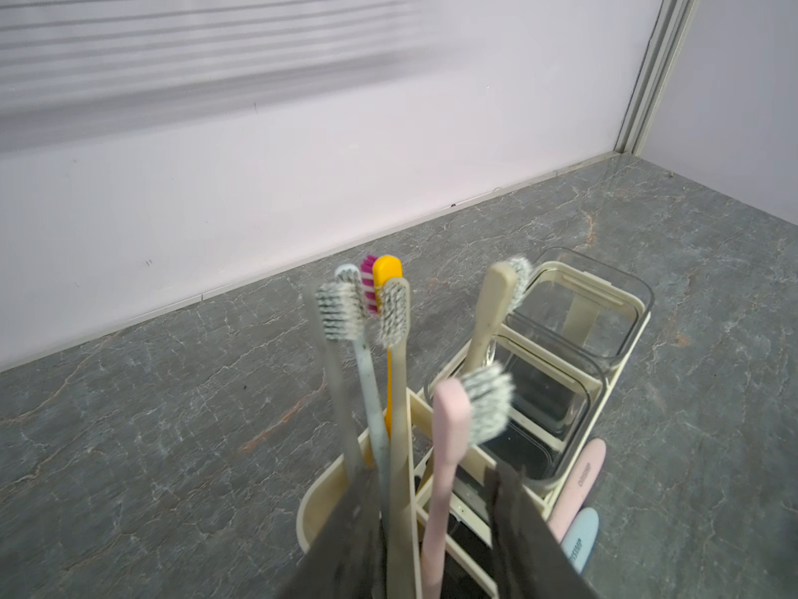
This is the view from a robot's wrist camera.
Please find the distance between the pink toothbrush at pixel (448, 416) and the gripper's fingertips. Use a full sentence.
The pink toothbrush at pixel (448, 416) sits 3.5 cm from the gripper's fingertips.
What's the left-right separation from the fingertips to the beige toothbrush at pixel (399, 441)? Use a full sentence.
Measured left/right from the fingertips, the beige toothbrush at pixel (399, 441) sits 1.2 cm left.
How far would the fingers have to move in a straight line to touch the toothbrush holder at pixel (313, 510)? Use a full sentence.
Measured at the fingertips, my distance to the toothbrush holder at pixel (313, 510) is 7.1 cm.
Looking down the gripper's axis, how far ahead of the tips is the beige toothbrush at pixel (399, 441)? Use a full sentence.
The gripper's remaining advance to be level with the beige toothbrush at pixel (399, 441) is 4.0 cm.
